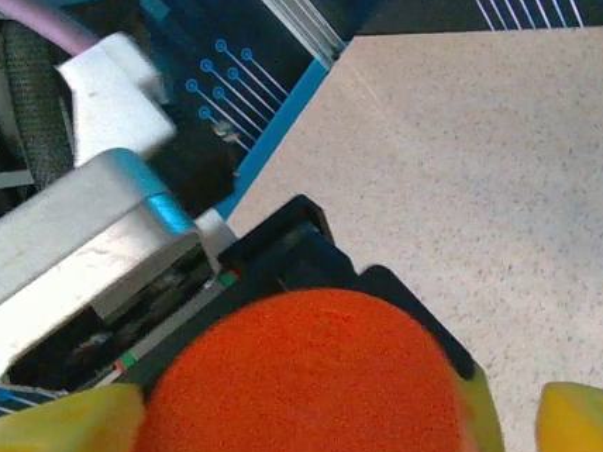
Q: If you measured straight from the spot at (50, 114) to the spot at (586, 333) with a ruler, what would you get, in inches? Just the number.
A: 14.5
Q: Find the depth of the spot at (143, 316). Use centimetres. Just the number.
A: 12.5
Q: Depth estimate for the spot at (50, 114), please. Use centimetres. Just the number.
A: 16.8
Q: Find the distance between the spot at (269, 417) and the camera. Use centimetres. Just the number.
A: 8.0
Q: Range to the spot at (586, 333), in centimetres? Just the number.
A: 38.3
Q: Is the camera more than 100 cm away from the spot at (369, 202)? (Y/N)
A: N
